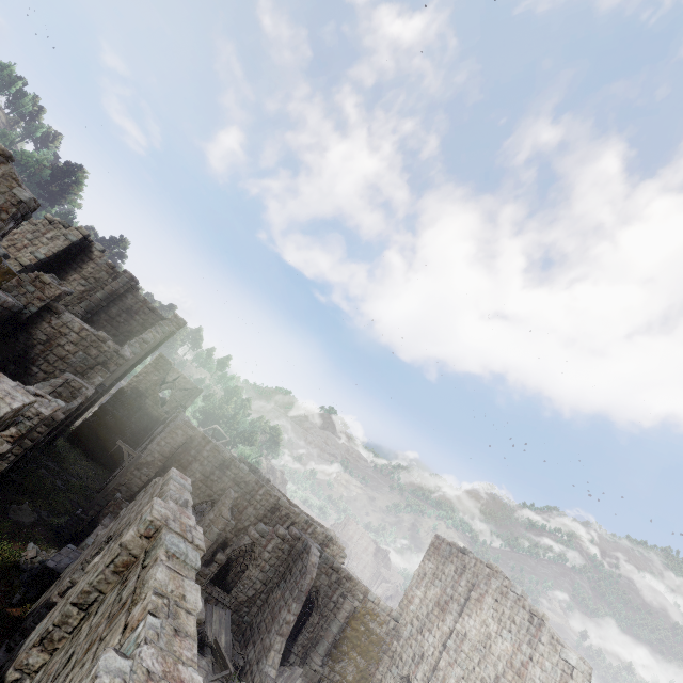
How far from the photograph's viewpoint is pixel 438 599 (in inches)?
912

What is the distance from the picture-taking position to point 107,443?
105 feet

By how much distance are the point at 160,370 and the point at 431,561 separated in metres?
29.9

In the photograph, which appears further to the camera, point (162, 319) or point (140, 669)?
point (162, 319)

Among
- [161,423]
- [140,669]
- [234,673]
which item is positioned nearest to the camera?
[140,669]

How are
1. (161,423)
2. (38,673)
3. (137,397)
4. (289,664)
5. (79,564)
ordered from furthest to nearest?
(137,397)
(161,423)
(289,664)
(79,564)
(38,673)

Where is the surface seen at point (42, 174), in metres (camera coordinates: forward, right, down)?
(47.88, -41.97, -23.41)

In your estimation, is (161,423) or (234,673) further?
(161,423)

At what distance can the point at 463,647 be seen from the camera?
19531 mm

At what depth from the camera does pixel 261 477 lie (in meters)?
31.9

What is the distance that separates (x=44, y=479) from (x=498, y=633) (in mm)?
27351

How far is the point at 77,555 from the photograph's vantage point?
13.5m

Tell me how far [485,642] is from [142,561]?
73.1 feet

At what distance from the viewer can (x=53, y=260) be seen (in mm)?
25453

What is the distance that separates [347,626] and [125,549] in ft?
72.0

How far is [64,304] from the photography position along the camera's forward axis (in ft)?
84.6

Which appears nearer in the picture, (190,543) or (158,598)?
(158,598)

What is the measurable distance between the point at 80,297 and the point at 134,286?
148 inches

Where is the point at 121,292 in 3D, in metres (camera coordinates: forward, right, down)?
(27.34, -17.65, -3.89)

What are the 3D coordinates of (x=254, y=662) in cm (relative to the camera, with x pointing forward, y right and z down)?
(1678, -427, 1576)

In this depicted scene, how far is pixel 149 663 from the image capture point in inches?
126

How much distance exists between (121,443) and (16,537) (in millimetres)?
5138

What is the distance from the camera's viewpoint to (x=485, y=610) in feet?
66.2
